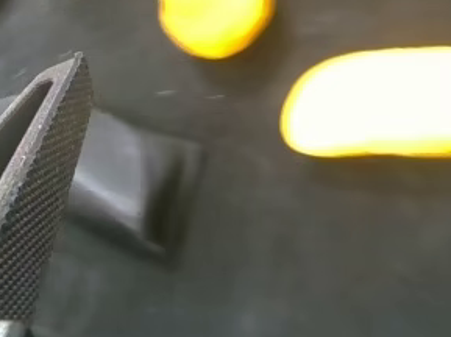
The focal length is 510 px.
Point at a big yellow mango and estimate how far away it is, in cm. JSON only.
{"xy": [370, 103], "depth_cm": 26.6}
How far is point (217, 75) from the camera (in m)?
0.347
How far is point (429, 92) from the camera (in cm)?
25.5
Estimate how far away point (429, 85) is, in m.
0.256
